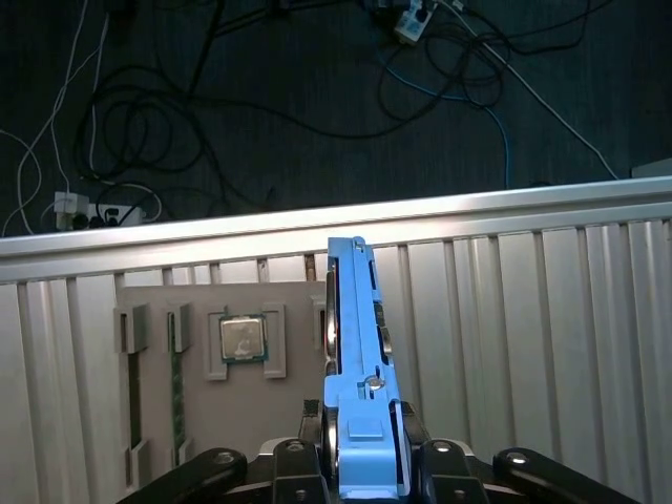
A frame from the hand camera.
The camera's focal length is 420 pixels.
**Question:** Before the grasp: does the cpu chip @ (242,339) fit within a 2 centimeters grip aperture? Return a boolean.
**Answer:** false

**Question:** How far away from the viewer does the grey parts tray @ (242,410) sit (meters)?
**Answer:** Approximately 0.341 meters.

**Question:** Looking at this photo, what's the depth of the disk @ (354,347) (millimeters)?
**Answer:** Somewhere near 155 millimeters.

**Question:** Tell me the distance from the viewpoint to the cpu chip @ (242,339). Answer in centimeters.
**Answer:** Maybe 33.0 centimeters.

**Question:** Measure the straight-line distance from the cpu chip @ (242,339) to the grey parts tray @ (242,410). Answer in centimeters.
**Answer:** Around 6.2 centimeters.

